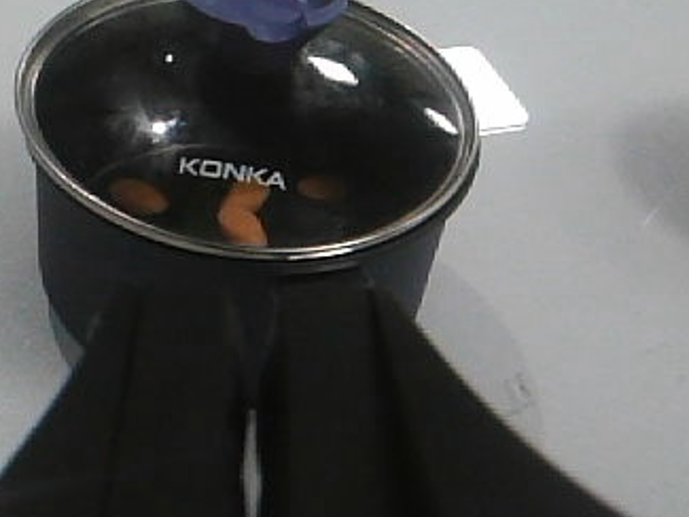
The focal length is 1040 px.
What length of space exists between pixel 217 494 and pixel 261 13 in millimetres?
281

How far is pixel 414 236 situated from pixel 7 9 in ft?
1.069

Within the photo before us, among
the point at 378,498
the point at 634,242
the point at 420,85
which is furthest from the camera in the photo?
the point at 634,242

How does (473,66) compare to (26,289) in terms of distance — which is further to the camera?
(473,66)

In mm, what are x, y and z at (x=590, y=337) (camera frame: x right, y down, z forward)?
(102, 32, 455)

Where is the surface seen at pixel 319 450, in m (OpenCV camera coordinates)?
(-0.002, 0.016, 0.092)

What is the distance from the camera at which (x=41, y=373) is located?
0.396m

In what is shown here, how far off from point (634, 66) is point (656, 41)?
3.8 centimetres

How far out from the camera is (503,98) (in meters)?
0.569

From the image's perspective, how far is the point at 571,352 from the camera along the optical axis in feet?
1.469

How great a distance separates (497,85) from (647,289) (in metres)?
0.152

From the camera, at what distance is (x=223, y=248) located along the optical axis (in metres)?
0.323

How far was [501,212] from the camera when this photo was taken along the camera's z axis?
50.2cm

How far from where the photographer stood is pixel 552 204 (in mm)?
513

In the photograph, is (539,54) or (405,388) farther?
(539,54)

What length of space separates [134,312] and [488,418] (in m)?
0.037

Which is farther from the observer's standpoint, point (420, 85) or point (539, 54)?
point (539, 54)

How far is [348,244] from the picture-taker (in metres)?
0.332

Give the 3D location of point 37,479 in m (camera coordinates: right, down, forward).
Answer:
(-0.024, 0.017, 0.081)

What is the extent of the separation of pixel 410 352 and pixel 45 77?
31.0cm

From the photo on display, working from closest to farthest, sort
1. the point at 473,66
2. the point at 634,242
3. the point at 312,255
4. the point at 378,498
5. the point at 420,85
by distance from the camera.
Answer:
the point at 378,498
the point at 312,255
the point at 420,85
the point at 634,242
the point at 473,66

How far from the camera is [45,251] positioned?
1.294 ft

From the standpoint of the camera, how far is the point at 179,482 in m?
0.083
